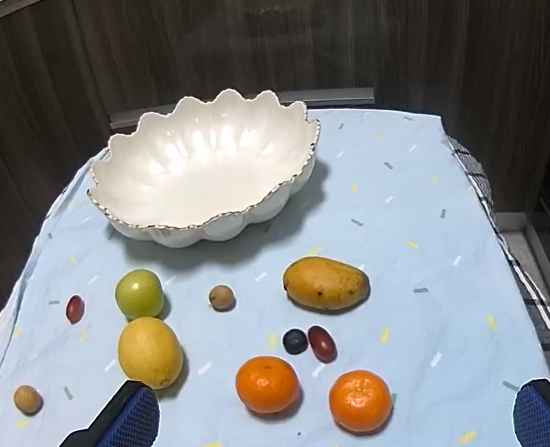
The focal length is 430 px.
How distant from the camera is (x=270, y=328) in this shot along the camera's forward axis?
0.374 metres

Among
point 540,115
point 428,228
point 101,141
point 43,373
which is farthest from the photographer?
point 101,141

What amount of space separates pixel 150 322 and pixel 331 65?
0.638 metres

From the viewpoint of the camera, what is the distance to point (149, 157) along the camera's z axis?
1.897ft

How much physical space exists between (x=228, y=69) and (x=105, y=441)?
828 mm

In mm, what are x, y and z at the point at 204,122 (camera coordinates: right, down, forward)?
(-102, -145, 605)

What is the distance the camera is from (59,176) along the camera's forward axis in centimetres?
104.1

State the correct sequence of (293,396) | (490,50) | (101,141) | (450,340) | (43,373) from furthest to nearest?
(101,141) → (490,50) → (43,373) → (450,340) → (293,396)

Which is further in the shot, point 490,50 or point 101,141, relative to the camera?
point 101,141

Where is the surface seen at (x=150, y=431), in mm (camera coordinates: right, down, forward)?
(-35, 54, 102)

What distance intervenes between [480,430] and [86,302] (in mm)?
395

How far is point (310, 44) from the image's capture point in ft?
2.541

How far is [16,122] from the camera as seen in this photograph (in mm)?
932

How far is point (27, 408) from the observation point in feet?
1.064

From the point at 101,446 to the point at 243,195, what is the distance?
0.445 meters

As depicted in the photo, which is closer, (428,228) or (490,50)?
(428,228)

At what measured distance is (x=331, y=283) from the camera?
1.195 feet

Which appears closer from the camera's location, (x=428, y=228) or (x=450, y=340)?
(x=450, y=340)

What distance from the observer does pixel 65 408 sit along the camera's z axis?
0.332 m

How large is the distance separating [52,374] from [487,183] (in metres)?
0.533

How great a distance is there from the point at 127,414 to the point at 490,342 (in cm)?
31.6

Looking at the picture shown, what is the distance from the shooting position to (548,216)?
839 mm

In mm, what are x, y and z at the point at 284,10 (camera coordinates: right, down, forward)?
(6, -395, 735)
